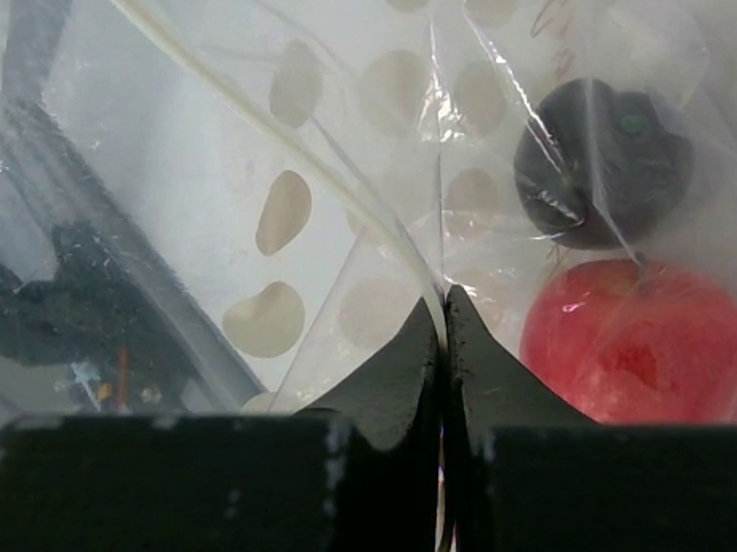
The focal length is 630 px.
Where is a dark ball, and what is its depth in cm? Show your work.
Pixel: (601, 169)
Endpoints: (539, 105), (652, 226)
Span in pixels = √((652 - 539)² + (226 - 105)²) = 166 px
Real span ≈ 10.1 cm
Depth = focal length · real span / span in pixels = 630 · 10.1 / 166 = 38.3 cm
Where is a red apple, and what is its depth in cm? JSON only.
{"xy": [647, 344], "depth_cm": 33.1}
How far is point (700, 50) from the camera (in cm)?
37.0
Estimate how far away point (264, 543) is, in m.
0.048
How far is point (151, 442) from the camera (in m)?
0.053
